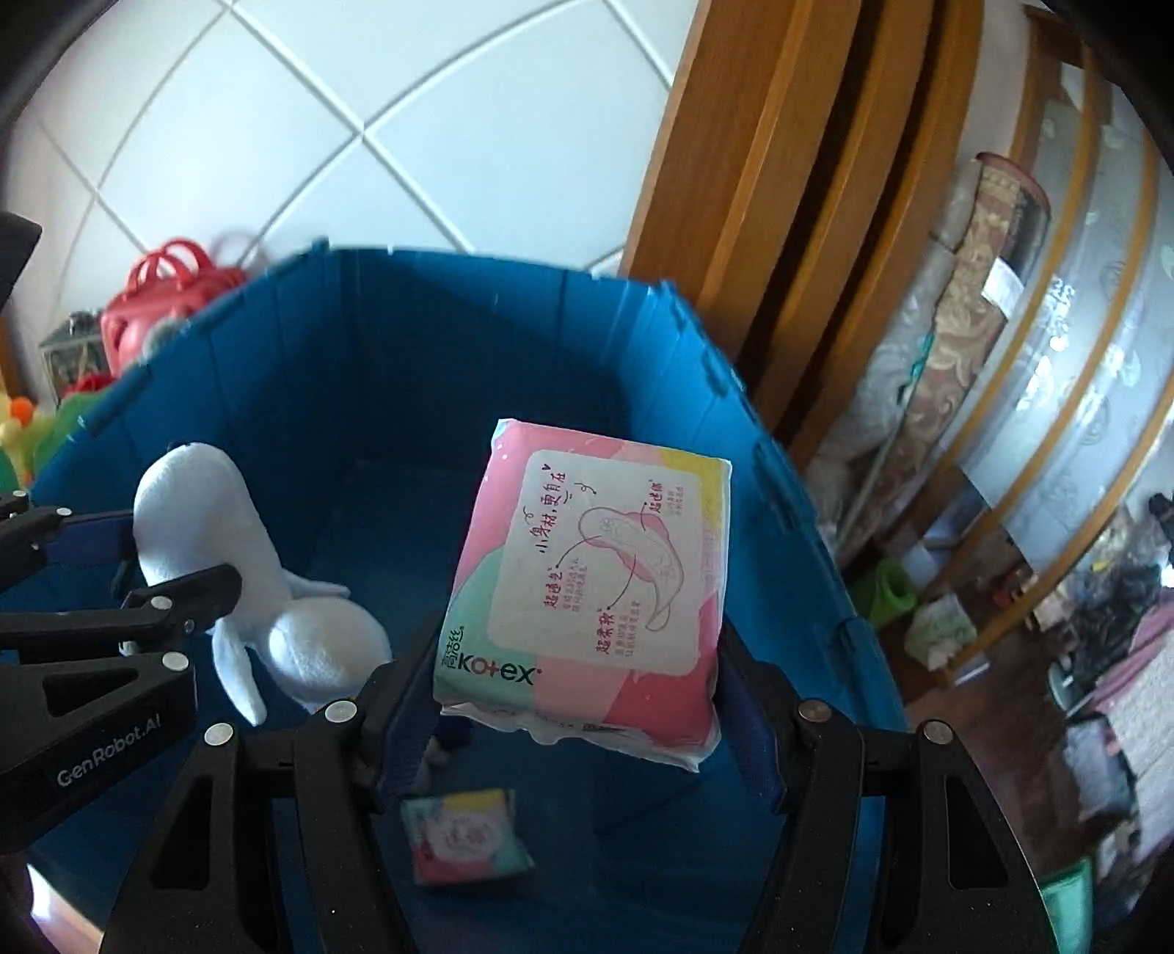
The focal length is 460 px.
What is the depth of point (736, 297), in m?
0.598
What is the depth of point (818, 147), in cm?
41.9
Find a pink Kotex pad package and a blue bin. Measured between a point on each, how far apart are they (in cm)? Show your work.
Pink Kotex pad package: at (595, 588), depth ≈ 10.8 cm
Blue bin: at (294, 382), depth ≈ 36.0 cm
Offset across the image ≈ 30.2 cm
Depth offset = 36.0 - 10.8 = 25.2 cm
Total distance = √(offset across the image² + depth offset²) = √(30.2² + 25.2²) = 39.3 cm
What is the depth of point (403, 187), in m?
0.523
